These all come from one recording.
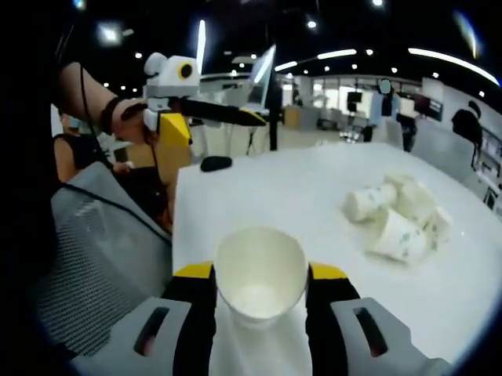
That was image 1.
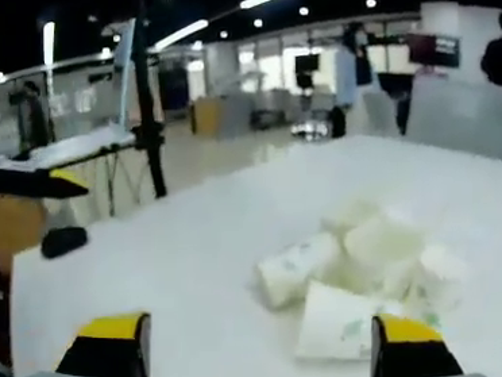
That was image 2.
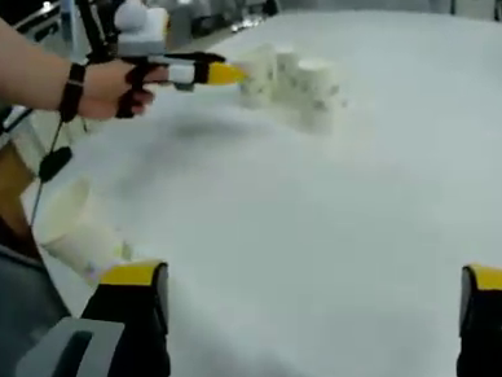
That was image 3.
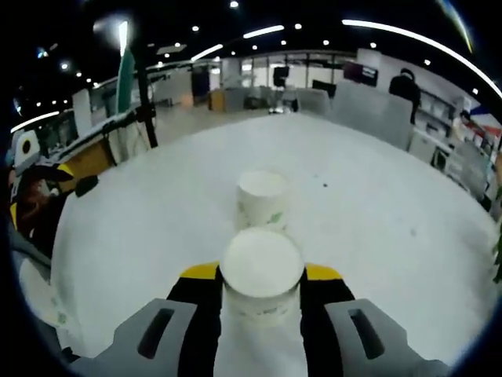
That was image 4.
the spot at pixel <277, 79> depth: 3.7 m
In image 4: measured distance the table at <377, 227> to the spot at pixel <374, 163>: 0.3 m
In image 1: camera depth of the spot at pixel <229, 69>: 4.6 m
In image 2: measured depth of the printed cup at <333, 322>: 0.2 m
